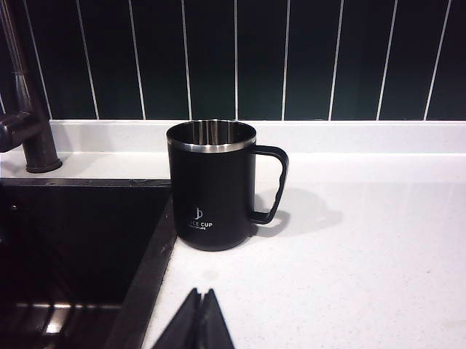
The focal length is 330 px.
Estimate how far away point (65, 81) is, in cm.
53.3
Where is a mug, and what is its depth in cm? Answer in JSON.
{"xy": [212, 185], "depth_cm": 29.2}
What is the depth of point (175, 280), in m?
0.287
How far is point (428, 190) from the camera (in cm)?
43.9
